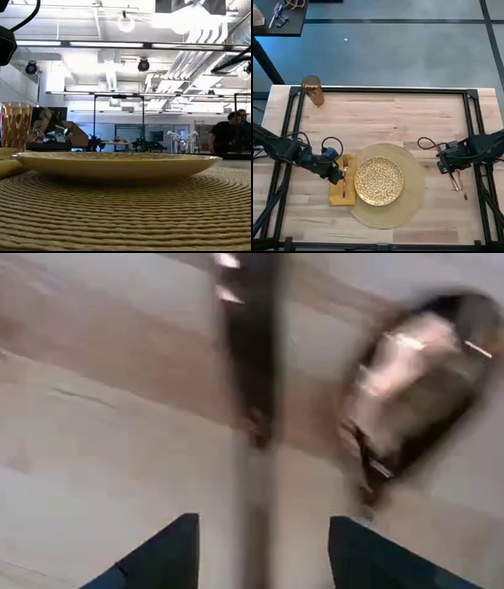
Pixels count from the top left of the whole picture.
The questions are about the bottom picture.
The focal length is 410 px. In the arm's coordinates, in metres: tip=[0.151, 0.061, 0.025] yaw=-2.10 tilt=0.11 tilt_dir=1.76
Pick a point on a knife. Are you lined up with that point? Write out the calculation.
Knife: at (252, 373)
Going straight down, the gripper lands at: (269, 472)
Gap right in the picture ≈ -0.007 m
Gap up in the picture ≈ 0.034 m
Picture right, in the arm's axes = (cos(yaw), sin(yaw)) = (cos(-2.10), sin(-2.10)) = (-0.505, -0.863)
Picture up, in the arm's axes = (-sin(yaw), cos(yaw)) = (0.863, -0.505)
Move = gap right · picture right + gap up · picture up = -0.007 · (-0.505, -0.863) + 0.034 · (0.863, -0.505) = (0.033, -0.011) m
Goal = tip + move = (0.151, 0.061) + (0.033, -0.011) = (0.184, 0.050) m
Distance to move = √(0.033² + (-0.011)²) = 0.035 m
Lined up (within 0.02 m)? 0.035 ≥ 0.02, so no
